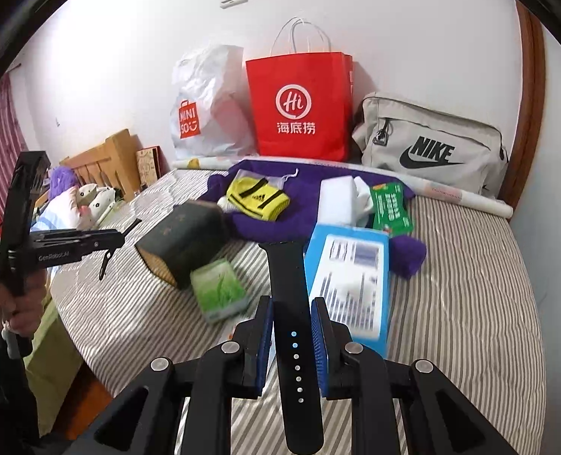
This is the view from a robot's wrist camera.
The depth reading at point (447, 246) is 29.7 centimetres.
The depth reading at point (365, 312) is 17.3 centimetres.
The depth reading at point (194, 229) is 29.2 centimetres.
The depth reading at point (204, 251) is 31.3 centimetres.
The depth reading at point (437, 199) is 39.2 centimetres.
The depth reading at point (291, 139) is 53.7 centimetres.
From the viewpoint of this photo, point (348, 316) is 17.2 centimetres away.
